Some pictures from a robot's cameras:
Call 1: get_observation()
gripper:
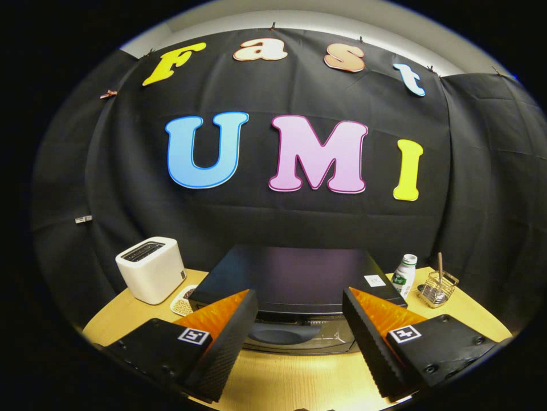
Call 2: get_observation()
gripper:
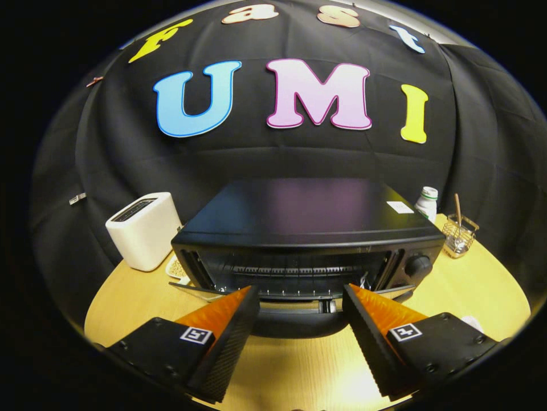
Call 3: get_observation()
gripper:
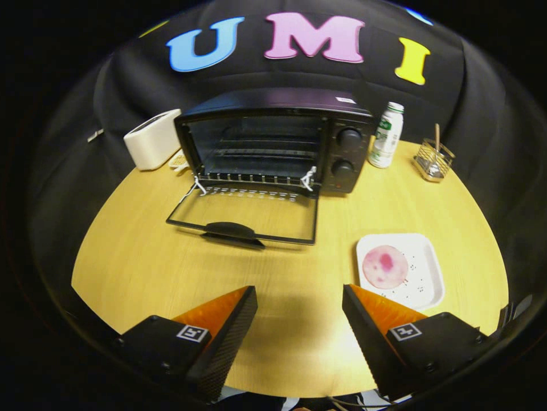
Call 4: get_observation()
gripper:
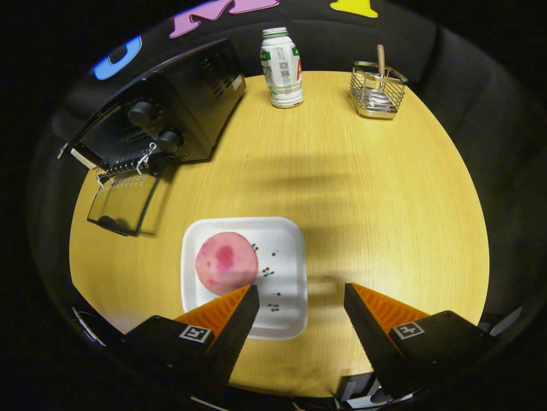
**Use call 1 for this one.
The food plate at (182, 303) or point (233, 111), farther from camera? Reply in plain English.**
Comparing point (233, 111) and the food plate at (182, 303), the more distant object is point (233, 111).

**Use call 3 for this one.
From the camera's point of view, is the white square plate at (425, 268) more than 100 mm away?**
Yes.

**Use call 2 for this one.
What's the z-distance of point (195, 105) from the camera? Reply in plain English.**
Point (195, 105) has a depth from the camera of 512 mm.

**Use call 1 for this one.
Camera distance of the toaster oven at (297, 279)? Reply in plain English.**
The toaster oven at (297, 279) appears at a camera distance of 290 mm.

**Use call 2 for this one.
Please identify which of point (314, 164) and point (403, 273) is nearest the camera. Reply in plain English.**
Of point (314, 164) and point (403, 273), nearest the camera position is point (403, 273).

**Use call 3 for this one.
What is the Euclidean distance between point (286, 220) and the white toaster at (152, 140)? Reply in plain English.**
Taking depth into account, point (286, 220) and the white toaster at (152, 140) are 483 mm apart.

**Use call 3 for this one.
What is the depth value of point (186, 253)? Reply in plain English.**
The distance from the camera to point (186, 253) is 320 mm.

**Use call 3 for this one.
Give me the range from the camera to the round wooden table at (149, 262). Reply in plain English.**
Judging by eye, the round wooden table at (149, 262) is 307 mm from the camera.

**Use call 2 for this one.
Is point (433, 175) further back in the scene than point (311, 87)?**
Yes.

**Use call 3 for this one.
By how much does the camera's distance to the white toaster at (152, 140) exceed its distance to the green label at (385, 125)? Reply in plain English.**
The front-to-back separation from the green label at (385, 125) back to the white toaster at (152, 140) is 88 mm.

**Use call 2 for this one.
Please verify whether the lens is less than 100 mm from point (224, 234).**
No.

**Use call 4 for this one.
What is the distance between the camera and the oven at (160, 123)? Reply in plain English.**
The camera sees the oven at (160, 123) at a depth of 186 mm.

